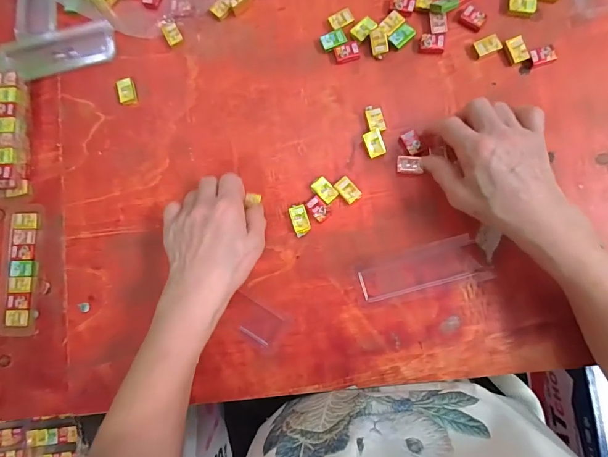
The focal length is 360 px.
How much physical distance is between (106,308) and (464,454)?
353 millimetres

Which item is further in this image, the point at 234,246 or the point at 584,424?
the point at 584,424

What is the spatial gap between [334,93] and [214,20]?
16.3 cm

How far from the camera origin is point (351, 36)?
38.3 cm

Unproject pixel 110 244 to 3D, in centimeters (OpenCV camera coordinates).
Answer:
(-21.0, 1.7, 38.8)

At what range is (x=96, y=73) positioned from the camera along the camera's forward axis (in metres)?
0.410

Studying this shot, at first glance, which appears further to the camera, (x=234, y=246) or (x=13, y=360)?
(x=13, y=360)

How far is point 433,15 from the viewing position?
376 millimetres

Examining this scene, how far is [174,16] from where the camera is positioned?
0.404 metres

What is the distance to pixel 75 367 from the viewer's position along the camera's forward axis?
373 millimetres

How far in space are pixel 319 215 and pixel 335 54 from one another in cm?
17.5

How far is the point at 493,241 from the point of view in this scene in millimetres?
351

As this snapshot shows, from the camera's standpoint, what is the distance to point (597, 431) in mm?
697

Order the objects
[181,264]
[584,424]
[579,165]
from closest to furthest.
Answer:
[181,264]
[579,165]
[584,424]

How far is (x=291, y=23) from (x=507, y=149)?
263mm

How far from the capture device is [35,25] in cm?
41.6

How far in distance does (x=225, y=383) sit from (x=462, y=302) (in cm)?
24.7

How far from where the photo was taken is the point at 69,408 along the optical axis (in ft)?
1.209

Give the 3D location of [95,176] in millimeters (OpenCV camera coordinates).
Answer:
(-231, -58, 397)

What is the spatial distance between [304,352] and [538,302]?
0.228 m

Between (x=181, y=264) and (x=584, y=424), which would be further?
(x=584, y=424)

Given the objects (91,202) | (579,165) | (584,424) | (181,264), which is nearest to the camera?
(181,264)

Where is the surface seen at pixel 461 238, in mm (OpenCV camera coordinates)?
(156, 10, 354)
